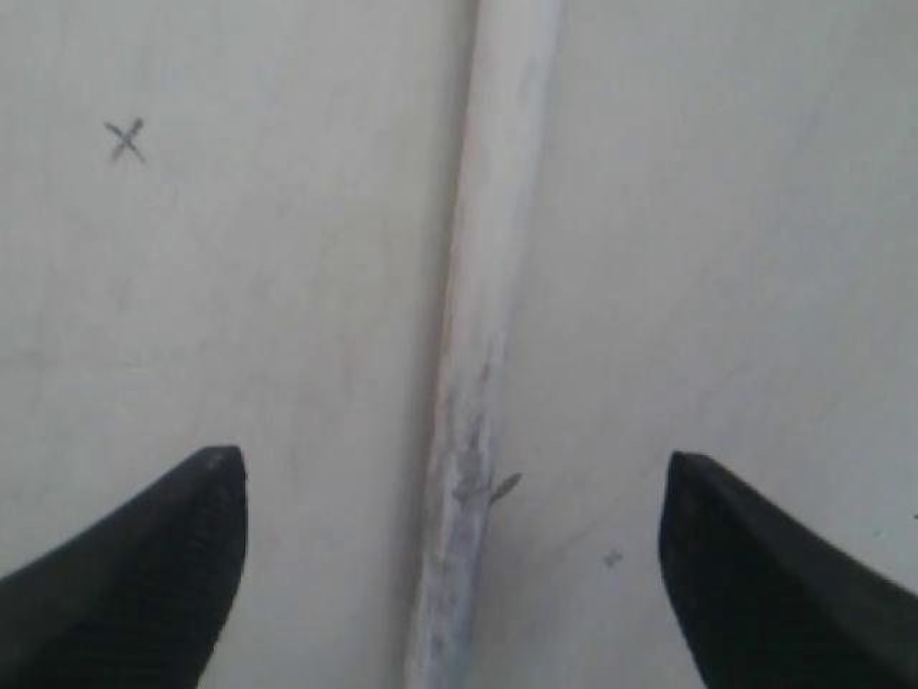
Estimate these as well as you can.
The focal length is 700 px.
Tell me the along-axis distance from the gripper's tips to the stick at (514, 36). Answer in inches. About 1.3 inches.
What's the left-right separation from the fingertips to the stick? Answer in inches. 0.3 inches to the right.
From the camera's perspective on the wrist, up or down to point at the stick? Up.
